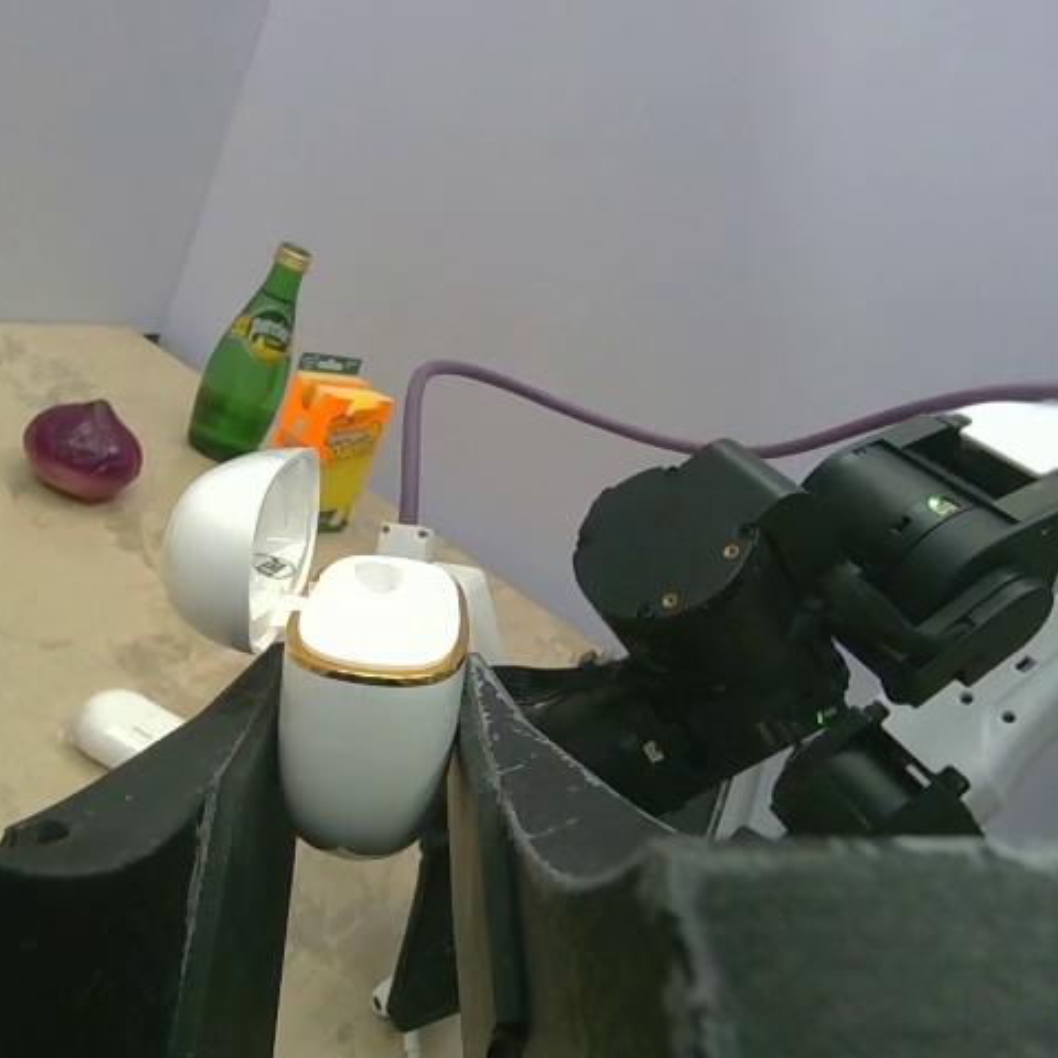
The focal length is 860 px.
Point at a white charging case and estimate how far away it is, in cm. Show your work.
Location: (375, 633)
Opposite edges: (239, 459), (431, 804)
Apparent size = √((431 − 239)² + (804 − 459)²) = 395 px
Physical size ≈ 5.6 cm
Depth = focal length × physical size ÷ apparent size = 860 × 5.6 ÷ 395 = 12.2 cm
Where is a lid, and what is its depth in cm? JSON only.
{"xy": [239, 541], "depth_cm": 12.1}
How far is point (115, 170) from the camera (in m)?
0.802
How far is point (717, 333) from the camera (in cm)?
70.0
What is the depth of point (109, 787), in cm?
8.7
